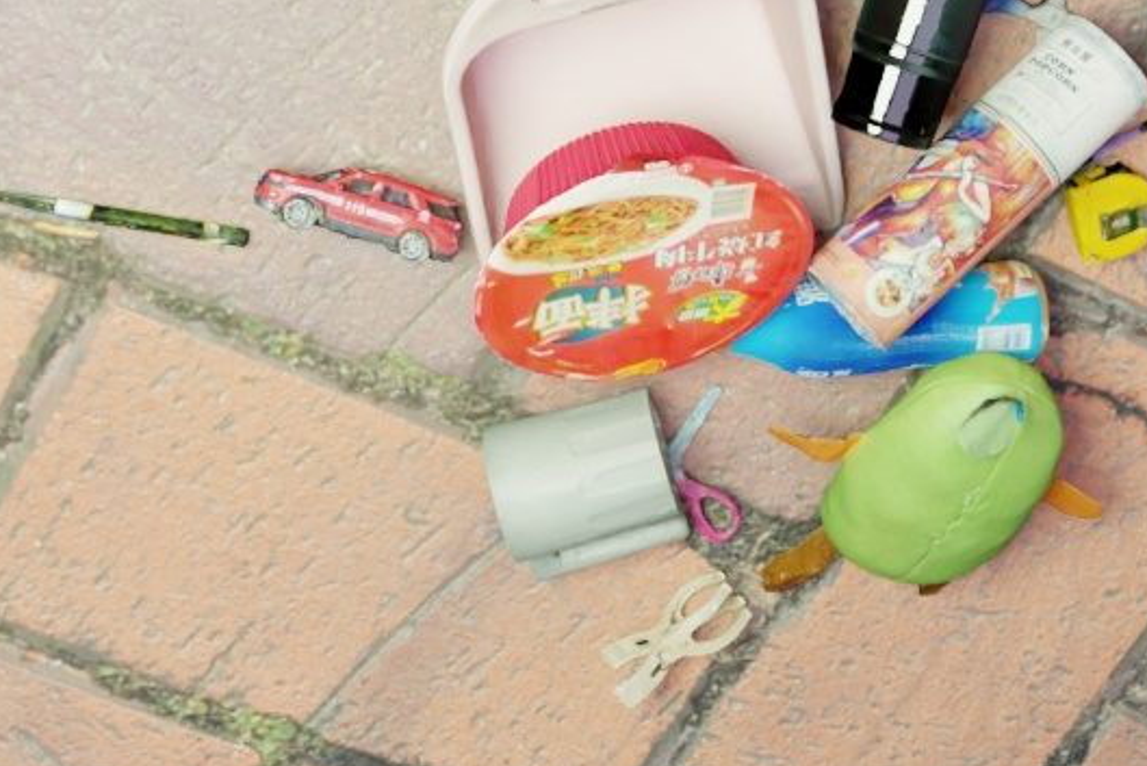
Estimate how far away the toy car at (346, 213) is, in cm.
113.1
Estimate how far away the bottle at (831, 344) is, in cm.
120.5
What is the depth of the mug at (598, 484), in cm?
120.9
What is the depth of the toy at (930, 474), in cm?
122.5
